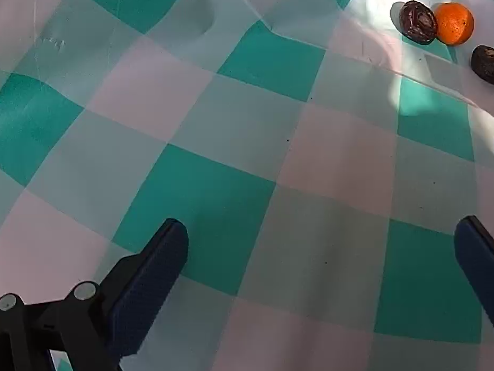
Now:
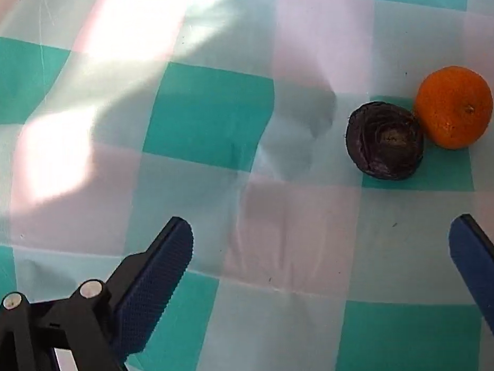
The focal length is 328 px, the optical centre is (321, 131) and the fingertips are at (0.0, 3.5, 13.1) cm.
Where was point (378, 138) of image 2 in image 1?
[418, 17]
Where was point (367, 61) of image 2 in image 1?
out of view
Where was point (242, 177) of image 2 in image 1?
[338, 11]
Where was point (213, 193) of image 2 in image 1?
[322, 10]
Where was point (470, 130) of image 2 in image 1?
[462, 33]
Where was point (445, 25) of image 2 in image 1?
out of view
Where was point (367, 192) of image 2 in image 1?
[404, 42]
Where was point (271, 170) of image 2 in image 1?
[354, 13]
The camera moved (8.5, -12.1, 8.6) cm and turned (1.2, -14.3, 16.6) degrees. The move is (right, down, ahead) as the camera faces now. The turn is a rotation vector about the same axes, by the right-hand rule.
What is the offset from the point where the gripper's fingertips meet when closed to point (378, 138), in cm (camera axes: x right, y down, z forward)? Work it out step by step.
In image 1: (418, 17)
Lens distortion: too large to triangulate
Depth ≈ 14.7 cm
Right of the camera = (x − centre x) × depth ÷ focal length = (378 − 321) × 14.7 ÷ 328 = 2.6 cm
Down from the camera = (y − centre y) × depth ÷ focal length = (138 − 131) × 14.7 ÷ 328 = 0.3 cm
From the fingertips = (right, down, depth) − fingertips = (2.6, 0.3, 14.7) − (0.0, 3.5, 13.1) = (2.6, -3.2, 1.6) cm
Between the fingers? no
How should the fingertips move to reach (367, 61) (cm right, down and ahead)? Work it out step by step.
In image 1: out of view, so can't triangulate
Depth ≈ 17.9 cm
Right of the camera = (x − centre x) × depth ÷ focal length = (367 − 321) × 17.9 ÷ 328 = 2.5 cm
Down from the camera = (y − centre y) × depth ÷ focal length = (61 − 131) × 17.9 ÷ 328 = -3.8 cm
From the fingertips = (right, down, depth) − fingertips = (2.5, -3.8, 17.9) − (0.0, 3.5, 13.1) = (2.5, -7.3, 4.8) cm
Between the fingers? no
